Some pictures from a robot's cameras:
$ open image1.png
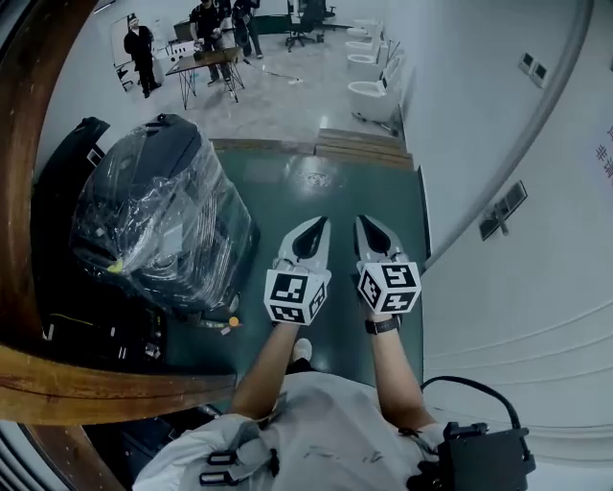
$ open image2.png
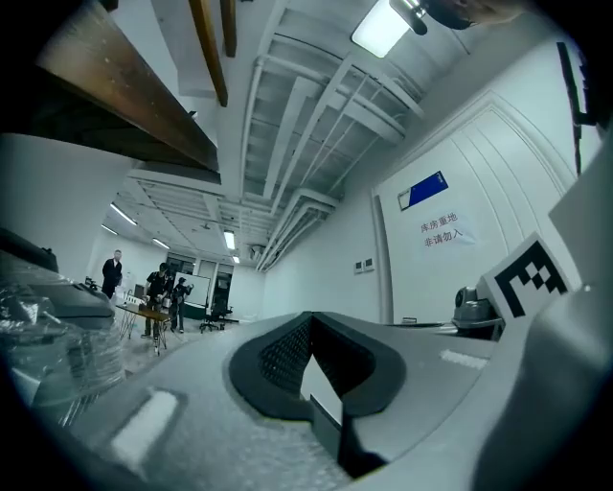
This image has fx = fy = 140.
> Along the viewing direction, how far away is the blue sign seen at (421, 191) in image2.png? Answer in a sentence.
Looking through the camera, the blue sign seen at (421, 191) in image2.png is about 62.6 centimetres away.
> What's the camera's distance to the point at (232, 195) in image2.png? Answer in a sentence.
The point at (232, 195) in image2.png lies at roughly 157.9 centimetres from the camera.
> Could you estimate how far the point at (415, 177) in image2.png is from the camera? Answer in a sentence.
The point at (415, 177) in image2.png has a depth from the camera of 66.4 centimetres.
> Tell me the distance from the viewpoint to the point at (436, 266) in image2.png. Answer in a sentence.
The photo places the point at (436, 266) in image2.png at a depth of 50.8 centimetres.
